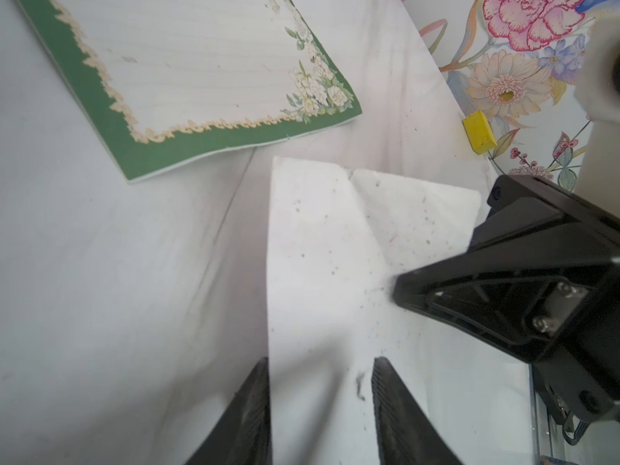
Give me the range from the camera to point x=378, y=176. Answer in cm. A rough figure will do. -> 12
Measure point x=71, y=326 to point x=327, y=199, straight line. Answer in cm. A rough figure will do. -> 9
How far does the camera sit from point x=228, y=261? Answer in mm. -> 106
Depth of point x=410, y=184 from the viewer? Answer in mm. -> 120
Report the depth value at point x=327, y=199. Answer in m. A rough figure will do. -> 0.11
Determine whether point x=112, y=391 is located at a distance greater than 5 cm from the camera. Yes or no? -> yes
